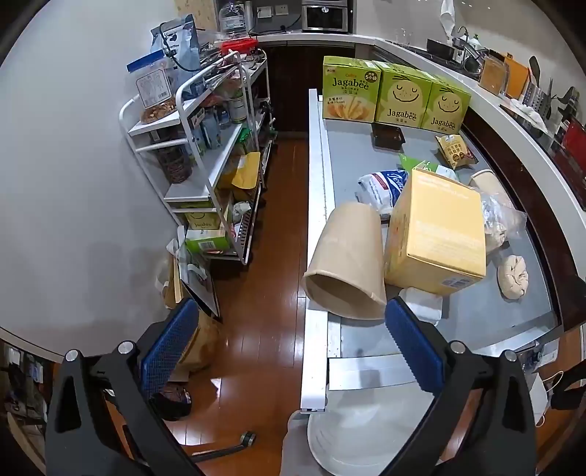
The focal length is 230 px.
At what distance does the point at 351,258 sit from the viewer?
0.153 metres

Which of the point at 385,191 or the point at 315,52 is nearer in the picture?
the point at 385,191

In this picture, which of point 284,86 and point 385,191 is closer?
point 385,191

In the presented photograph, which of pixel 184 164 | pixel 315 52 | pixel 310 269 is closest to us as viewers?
pixel 310 269

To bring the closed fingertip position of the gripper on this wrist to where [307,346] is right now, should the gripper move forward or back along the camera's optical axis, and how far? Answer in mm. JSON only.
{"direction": "forward", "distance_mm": 32}

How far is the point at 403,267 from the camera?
0.515 feet

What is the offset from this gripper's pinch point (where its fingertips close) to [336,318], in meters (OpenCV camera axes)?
(0.041, 0.036, 0.059)

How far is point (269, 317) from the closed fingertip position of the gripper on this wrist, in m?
0.822

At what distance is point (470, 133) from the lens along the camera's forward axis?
1.167 feet

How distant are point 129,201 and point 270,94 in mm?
1192

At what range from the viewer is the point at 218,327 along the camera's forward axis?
0.869m

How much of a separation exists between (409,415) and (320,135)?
0.393 metres

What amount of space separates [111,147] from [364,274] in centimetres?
58.6

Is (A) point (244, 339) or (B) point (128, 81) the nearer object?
(B) point (128, 81)

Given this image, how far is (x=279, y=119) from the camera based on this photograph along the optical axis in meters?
1.421

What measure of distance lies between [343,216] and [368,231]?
0.081 ft

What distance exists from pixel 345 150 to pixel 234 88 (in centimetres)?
64.6

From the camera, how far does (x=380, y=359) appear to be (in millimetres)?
163

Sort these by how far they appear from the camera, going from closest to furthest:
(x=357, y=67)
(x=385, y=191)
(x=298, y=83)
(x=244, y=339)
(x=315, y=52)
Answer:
1. (x=385, y=191)
2. (x=357, y=67)
3. (x=244, y=339)
4. (x=315, y=52)
5. (x=298, y=83)

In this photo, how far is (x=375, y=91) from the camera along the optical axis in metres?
0.321

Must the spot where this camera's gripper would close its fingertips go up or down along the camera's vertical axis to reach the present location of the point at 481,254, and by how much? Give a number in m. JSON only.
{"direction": "up", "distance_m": 0.023}

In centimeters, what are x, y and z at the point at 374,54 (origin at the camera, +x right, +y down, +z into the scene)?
(45.4, -100.1, 85.1)

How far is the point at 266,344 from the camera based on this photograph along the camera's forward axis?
834 mm

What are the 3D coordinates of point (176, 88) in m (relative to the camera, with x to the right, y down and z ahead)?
(-0.283, -0.372, 0.412)

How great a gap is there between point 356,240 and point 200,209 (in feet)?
1.965

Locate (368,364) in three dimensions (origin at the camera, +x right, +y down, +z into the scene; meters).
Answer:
(0.066, 0.106, 0.161)

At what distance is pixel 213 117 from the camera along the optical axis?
659 millimetres
